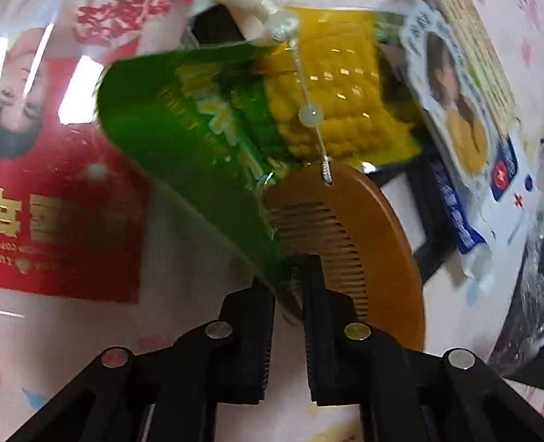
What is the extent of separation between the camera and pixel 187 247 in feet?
0.396

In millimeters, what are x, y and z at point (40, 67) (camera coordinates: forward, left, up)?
(85, 79, 48)

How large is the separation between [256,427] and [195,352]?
0.112 metres

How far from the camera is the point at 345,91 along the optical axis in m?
0.108

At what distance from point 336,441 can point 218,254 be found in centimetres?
15.2

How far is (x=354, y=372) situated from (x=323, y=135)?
0.079 m

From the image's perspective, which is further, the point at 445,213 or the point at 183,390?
the point at 445,213

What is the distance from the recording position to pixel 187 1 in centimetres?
10.6

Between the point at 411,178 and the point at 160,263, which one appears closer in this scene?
the point at 160,263

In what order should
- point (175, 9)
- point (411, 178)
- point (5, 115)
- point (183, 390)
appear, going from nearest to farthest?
point (183, 390) < point (5, 115) < point (175, 9) < point (411, 178)

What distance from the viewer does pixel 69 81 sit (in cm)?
9.1

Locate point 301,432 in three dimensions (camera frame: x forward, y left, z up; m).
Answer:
(0.168, -0.016, -0.124)

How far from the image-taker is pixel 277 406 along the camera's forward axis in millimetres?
157

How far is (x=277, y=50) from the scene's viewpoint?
4.13 inches

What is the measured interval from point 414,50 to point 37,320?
182 millimetres

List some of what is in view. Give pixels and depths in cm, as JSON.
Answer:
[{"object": "red packet", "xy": [29, 129], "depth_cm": 8.8}]

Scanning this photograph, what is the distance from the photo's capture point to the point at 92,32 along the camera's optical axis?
91 mm

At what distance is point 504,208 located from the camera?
0.580 feet
